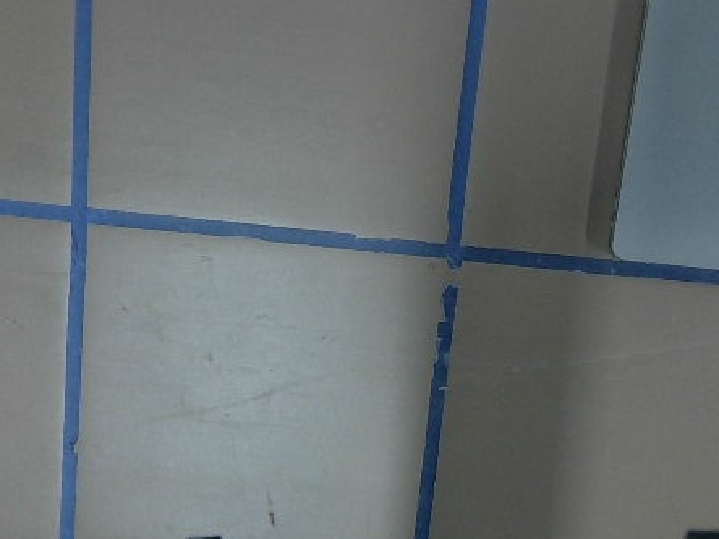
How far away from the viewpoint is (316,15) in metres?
0.46

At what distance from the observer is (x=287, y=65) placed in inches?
18.12

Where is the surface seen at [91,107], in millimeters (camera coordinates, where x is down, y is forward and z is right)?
(-99, 469, -164)

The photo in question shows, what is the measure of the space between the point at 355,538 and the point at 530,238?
232 millimetres

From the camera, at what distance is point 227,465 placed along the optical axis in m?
0.50

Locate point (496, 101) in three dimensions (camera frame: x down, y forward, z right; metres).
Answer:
(-0.103, 0.459, 0.084)

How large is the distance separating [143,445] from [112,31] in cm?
26.3

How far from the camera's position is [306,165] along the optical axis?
1.539 ft

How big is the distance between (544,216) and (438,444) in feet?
0.54

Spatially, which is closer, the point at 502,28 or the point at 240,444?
the point at 502,28

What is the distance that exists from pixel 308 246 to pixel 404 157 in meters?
0.08

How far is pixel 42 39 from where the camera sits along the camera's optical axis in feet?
1.52

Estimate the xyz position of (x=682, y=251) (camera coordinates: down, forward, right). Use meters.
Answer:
(-0.011, 0.464, 0.203)

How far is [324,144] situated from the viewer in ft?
1.53

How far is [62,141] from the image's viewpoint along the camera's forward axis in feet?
1.55

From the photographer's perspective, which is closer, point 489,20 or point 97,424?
point 489,20

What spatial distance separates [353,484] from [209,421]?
104 mm

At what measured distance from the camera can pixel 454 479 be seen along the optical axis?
49.7 centimetres

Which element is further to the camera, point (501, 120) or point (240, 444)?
point (240, 444)

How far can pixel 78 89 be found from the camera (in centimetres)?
46.7

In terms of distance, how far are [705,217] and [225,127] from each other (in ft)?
0.99
